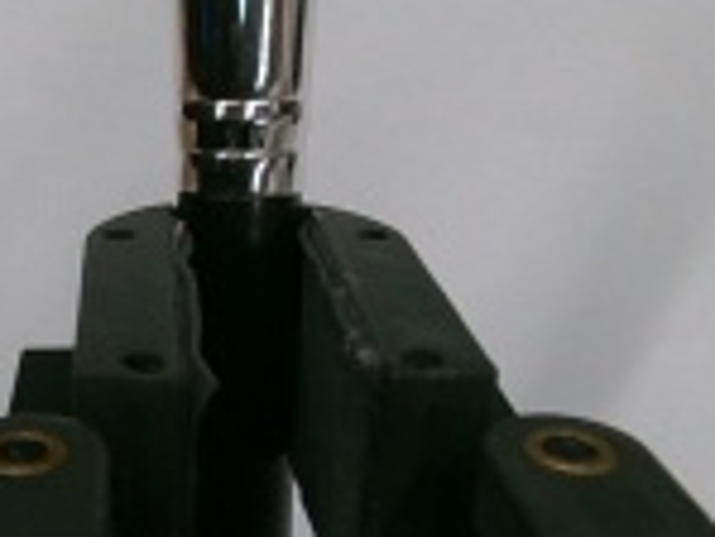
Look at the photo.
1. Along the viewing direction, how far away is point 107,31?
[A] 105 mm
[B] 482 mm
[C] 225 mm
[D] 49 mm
C
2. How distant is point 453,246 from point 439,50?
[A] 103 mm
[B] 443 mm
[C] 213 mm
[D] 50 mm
D
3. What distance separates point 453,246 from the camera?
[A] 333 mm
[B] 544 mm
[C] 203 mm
C
